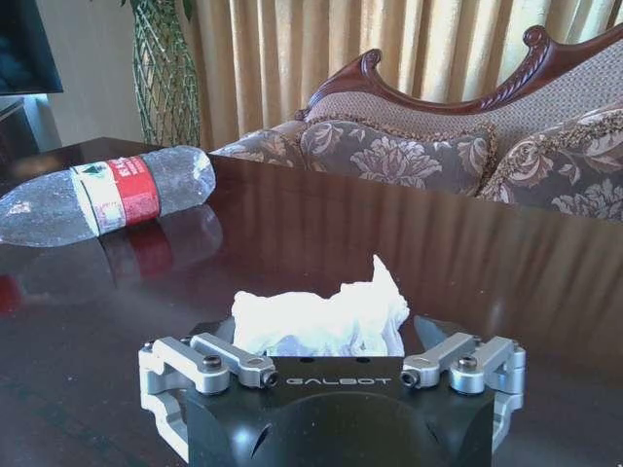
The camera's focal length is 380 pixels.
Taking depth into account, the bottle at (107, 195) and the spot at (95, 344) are 0.14 m apart.
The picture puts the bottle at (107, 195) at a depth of 0.32 m.
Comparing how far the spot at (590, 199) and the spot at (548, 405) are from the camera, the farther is the spot at (590, 199).
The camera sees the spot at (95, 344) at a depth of 0.23 m.
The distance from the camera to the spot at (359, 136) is 1.40 m.
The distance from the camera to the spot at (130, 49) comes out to 2.56 m.
